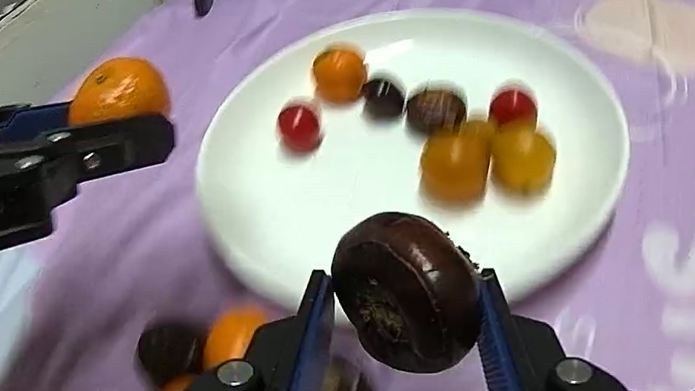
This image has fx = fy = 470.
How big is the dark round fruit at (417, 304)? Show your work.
Physical span ≈ 4.2 cm
Endpoints: (371, 216), (451, 367)
Span in pixels = sqrt((451 - 371)^2 + (367 - 216)^2) = 171 px
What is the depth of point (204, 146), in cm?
27.2
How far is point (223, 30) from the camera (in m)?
0.482
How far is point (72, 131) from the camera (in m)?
0.116
